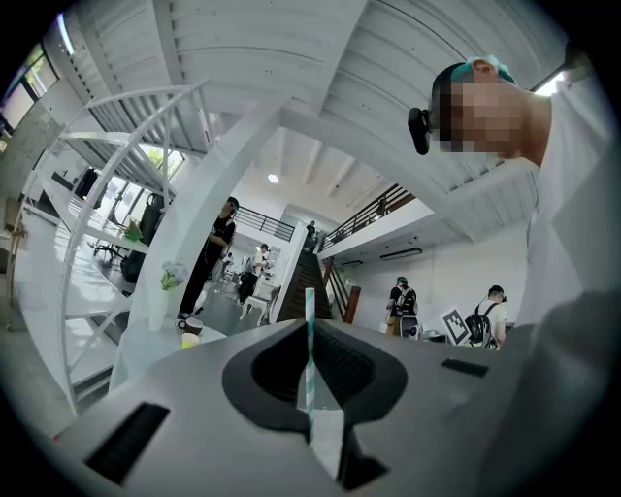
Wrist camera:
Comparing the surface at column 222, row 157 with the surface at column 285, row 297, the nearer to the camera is the surface at column 222, row 157.
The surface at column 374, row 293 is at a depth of 12.3ft.
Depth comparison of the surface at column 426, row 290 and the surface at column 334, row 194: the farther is the surface at column 334, row 194.
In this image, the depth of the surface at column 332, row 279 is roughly 14.4ft.
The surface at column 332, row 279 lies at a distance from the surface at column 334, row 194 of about 13.1ft.
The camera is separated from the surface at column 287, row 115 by 3.7ft.
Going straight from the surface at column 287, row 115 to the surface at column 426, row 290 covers 12.0ft.
